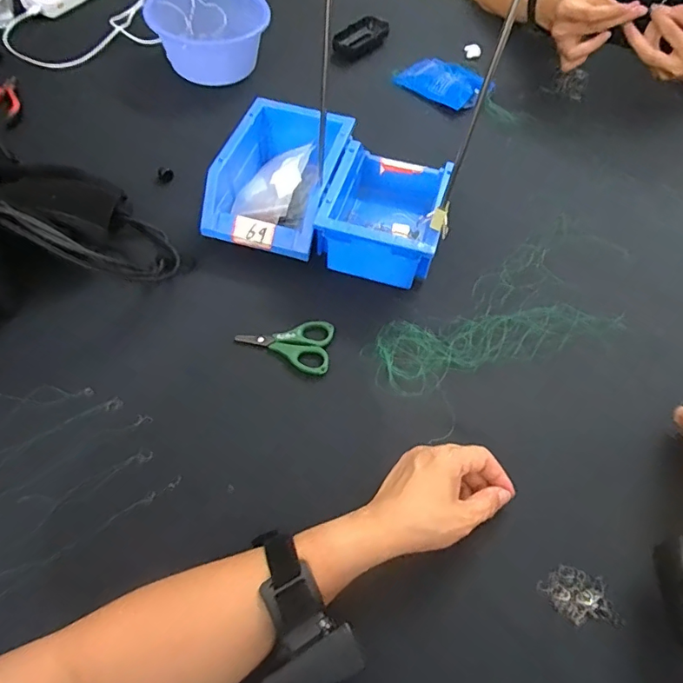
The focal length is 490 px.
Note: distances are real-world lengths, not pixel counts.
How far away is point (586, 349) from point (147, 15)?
2.421ft

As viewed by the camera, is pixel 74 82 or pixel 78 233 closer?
pixel 78 233

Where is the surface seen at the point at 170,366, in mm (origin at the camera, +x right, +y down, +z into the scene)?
(-167, 24, 481)

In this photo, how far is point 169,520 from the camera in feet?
1.331

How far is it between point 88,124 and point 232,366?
459 mm

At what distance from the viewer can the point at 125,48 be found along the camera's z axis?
76.7 cm

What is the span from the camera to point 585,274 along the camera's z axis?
583 millimetres

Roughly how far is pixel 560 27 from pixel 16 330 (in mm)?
816

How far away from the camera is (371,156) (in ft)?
1.980

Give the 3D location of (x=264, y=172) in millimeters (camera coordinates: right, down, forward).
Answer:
(-94, -206, 601)

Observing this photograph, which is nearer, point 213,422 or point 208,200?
point 213,422

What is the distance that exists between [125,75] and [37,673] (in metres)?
0.765

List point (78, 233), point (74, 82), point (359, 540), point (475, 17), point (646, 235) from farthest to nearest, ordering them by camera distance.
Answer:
point (475, 17) > point (74, 82) > point (646, 235) > point (78, 233) > point (359, 540)

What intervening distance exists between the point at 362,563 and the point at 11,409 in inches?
13.59

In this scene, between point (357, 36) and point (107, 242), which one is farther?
point (357, 36)

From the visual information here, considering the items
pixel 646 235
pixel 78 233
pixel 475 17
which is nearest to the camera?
pixel 78 233

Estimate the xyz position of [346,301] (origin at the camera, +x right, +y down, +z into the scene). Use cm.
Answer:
(0.5, -4.6, 55.8)

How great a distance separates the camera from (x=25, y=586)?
37.6 centimetres

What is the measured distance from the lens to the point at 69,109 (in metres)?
0.699

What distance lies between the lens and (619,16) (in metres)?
0.673

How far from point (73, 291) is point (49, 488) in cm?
20.3

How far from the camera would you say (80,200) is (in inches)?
21.09

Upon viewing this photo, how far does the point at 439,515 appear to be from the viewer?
0.363 meters
